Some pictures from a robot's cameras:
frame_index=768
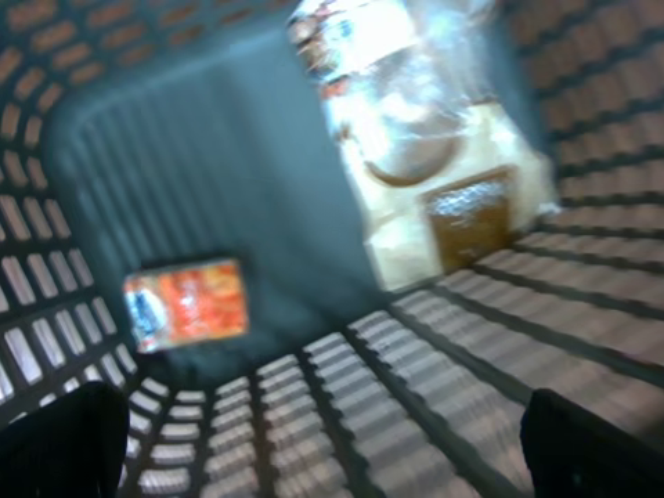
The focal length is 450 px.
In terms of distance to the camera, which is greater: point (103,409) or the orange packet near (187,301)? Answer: the orange packet near (187,301)
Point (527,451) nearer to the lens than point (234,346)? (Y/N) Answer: Y
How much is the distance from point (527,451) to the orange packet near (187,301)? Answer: about 24.7 cm
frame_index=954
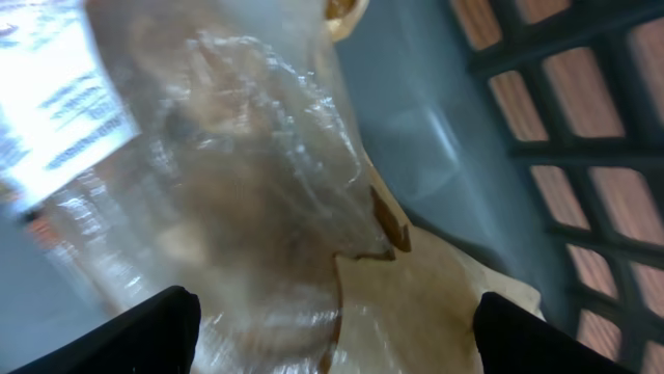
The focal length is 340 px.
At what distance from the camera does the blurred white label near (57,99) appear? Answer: about 8.7 cm
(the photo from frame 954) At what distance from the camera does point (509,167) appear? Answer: about 12.4 cm
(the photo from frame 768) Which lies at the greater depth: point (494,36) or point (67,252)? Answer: point (494,36)
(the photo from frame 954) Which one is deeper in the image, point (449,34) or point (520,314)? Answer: point (449,34)
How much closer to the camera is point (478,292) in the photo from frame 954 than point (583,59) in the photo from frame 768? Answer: 19.6 cm
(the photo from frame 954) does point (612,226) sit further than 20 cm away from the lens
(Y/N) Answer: N
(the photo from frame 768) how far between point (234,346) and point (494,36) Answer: about 31.0 cm
